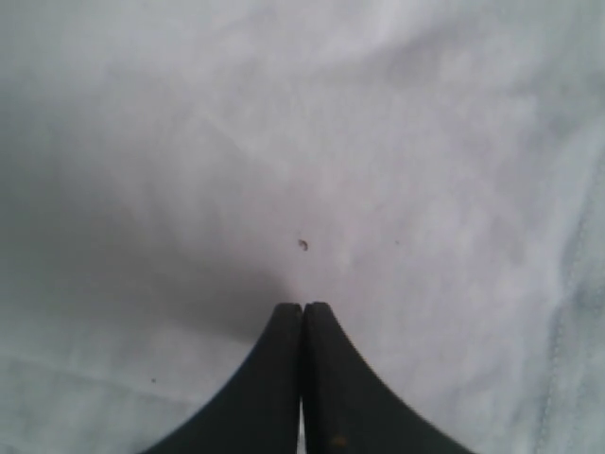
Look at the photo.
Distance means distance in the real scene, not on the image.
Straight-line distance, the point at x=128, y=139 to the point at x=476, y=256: one hundred fourteen millimetres.
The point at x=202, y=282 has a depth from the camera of one hundred forty-eight millimetres.
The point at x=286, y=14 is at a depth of one hundred forty-five millimetres.
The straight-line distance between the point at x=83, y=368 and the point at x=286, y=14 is one hundred thirty-one millimetres.
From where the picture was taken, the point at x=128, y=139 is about one hundred fifty-one millimetres away.
